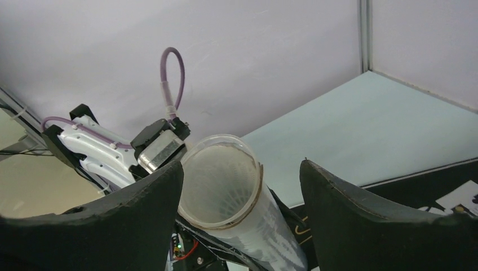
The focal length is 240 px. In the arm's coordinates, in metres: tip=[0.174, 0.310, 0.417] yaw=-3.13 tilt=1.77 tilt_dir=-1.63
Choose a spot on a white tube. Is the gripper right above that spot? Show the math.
White tube: pixel (228, 205)
Spot straight below the gripper: (253, 191)
Offset right in the picture ≈ -0.020 m
Offset up in the picture ≈ -0.004 m
Picture right, in the arm's axes = (cos(yaw), sin(yaw)) = (cos(-3.13), sin(-3.13)) = (-1.000, -0.012)
Picture up, in the arm's axes = (-sin(yaw), cos(yaw)) = (0.012, -1.000)
Move = offset right × picture right + offset up × picture up = -0.020 × (-1.000, -0.012) + (-0.004) × (0.012, -1.000) = (0.020, 0.004) m
New position = tip + move = (0.174, 0.310) + (0.020, 0.004) = (0.194, 0.314) m
Distance to move = √(0.020² + 0.004²) = 0.02040 m
Lined up (within 0.02 m)? 0.02040 ≥ 0.02, so no
